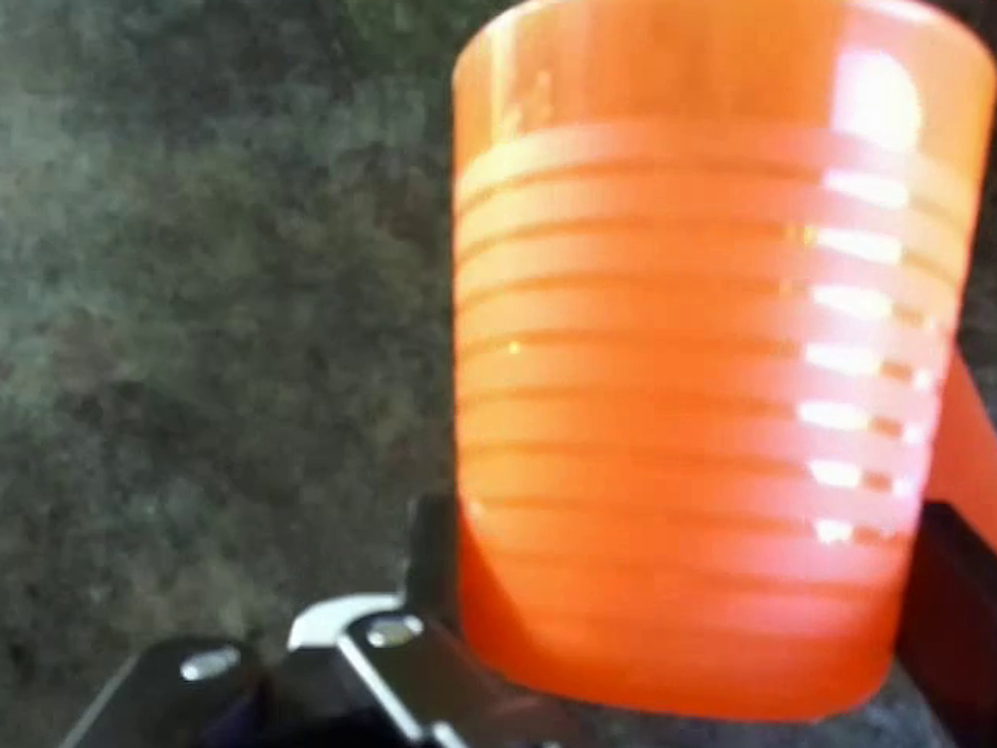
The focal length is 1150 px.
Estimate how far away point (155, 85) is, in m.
0.22
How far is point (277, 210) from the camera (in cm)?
20.9
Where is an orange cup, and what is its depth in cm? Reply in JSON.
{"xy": [722, 118], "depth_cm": 12.2}
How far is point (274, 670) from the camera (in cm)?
12.2
